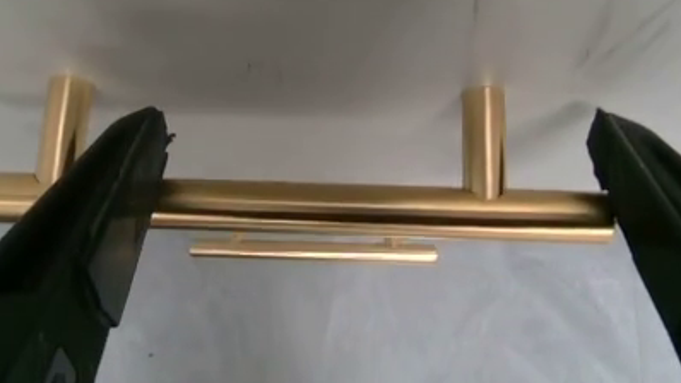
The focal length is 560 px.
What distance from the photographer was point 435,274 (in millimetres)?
498

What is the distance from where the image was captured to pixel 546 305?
1.619 ft

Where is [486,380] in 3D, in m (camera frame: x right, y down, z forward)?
(0.126, 0.162, 0.495)

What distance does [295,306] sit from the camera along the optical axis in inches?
19.79

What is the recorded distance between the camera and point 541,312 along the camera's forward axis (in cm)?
49.4

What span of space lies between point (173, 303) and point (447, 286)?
9.60 inches

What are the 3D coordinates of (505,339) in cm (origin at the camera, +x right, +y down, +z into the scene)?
(14.3, 12.7, 49.5)

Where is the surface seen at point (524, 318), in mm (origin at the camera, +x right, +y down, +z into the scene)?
(159, 110, 494)

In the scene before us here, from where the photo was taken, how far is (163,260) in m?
0.510

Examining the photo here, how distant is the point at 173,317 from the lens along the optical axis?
511 mm

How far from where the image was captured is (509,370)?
0.495 metres

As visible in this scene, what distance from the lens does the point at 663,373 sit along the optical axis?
489 mm

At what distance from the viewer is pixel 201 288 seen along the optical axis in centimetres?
50.7
